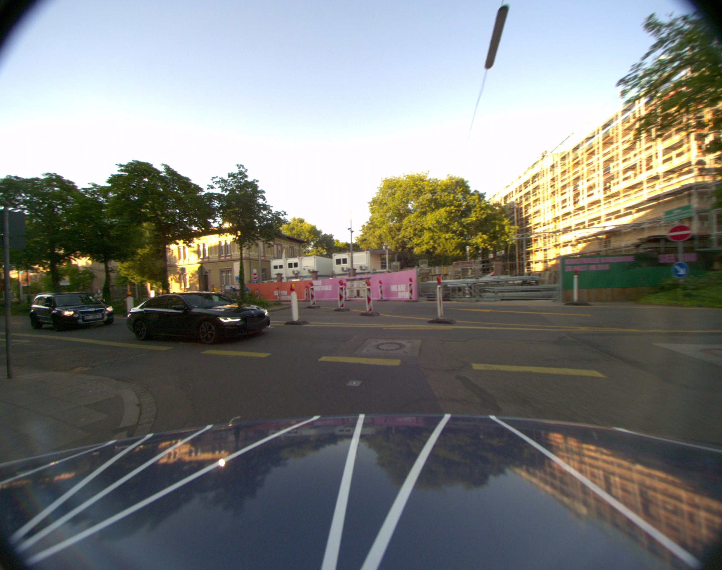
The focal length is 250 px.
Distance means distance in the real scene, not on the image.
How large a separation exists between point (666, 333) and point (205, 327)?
11287mm

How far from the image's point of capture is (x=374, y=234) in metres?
47.6

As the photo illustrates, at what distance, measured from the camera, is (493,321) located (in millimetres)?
8351

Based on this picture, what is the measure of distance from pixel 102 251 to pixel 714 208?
105 ft

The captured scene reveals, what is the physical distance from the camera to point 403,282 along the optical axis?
16.9m

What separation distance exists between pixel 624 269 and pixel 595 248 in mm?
29036

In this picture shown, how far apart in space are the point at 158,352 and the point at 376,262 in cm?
2638

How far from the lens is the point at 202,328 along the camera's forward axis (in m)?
6.81

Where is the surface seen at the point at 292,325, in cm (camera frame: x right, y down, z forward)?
(-259, 140, 934)

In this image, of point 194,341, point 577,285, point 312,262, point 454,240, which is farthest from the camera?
point 454,240

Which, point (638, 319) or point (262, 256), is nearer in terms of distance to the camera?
point (638, 319)

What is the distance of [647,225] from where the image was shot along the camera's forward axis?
83.8 ft

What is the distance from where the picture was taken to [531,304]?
477 inches

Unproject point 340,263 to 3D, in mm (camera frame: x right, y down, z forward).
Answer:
(-3046, -3409, 35732)

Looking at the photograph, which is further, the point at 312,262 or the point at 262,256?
the point at 262,256

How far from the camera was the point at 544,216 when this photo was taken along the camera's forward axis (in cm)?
3998

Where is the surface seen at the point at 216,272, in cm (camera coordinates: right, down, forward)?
(-2202, -226, 3810)

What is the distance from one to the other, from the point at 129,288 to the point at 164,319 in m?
55.9

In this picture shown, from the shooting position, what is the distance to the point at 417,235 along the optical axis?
1595 inches

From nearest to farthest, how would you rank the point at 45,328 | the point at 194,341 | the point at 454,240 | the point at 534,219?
1. the point at 194,341
2. the point at 45,328
3. the point at 454,240
4. the point at 534,219

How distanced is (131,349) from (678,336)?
1383 cm

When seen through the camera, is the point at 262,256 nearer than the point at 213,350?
No

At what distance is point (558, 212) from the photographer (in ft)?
130
